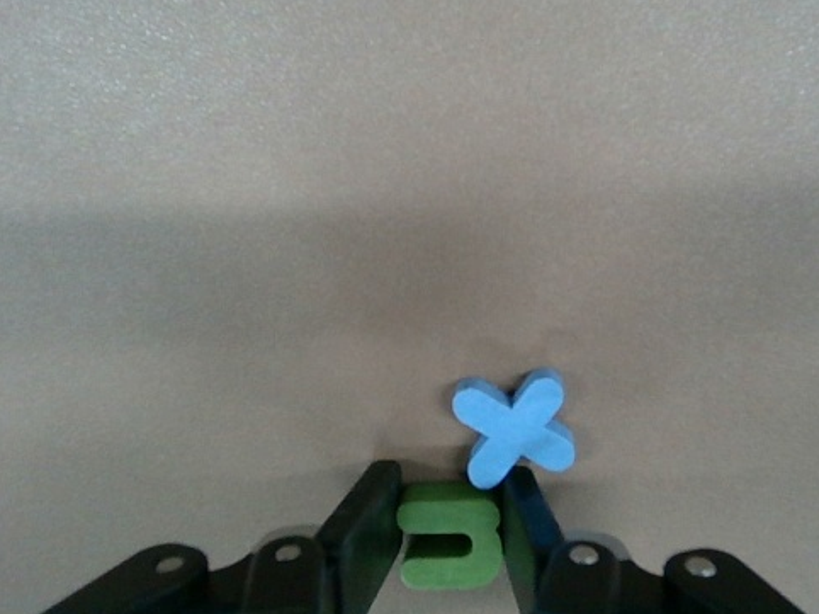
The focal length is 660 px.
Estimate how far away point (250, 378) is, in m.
0.15
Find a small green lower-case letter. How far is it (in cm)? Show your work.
Location: (449, 519)
Edge pixels: (446, 481), (453, 588)
Span in the image = sqrt((453 - 446)**2 + (588 - 481)**2) = 107 px
Physical span ~ 2.3 cm
Distance from the camera = focal length * physical span / span in the image = 660 * 2.3 / 107 = 14.2 cm
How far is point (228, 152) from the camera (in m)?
0.14
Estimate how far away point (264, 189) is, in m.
0.14
